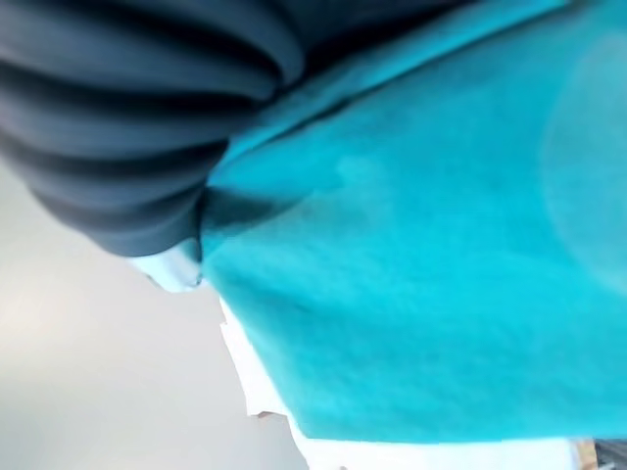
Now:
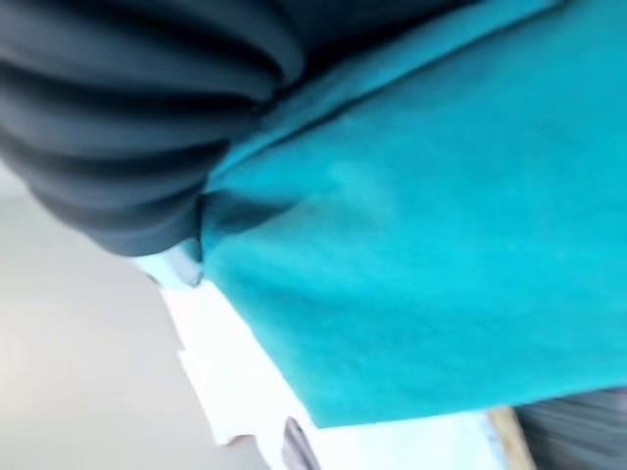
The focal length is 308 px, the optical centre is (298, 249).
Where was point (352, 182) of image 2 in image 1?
moved
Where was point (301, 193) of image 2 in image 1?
moved
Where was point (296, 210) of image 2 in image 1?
moved
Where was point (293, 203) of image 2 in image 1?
moved
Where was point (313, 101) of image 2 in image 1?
moved
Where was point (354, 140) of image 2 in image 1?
moved
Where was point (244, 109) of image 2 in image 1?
on the gripper
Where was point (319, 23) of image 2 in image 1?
on the gripper
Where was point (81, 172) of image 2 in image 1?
on the gripper
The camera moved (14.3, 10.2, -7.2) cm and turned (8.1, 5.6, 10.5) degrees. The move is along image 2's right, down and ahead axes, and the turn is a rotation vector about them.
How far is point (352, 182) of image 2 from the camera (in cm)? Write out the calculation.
Match in image 1: it moved, so can't triangulate
Depth by eye ≈ 9.3 cm
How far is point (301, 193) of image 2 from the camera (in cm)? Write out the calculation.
Match in image 1: it moved, so can't triangulate
Depth by eye ≈ 9.9 cm
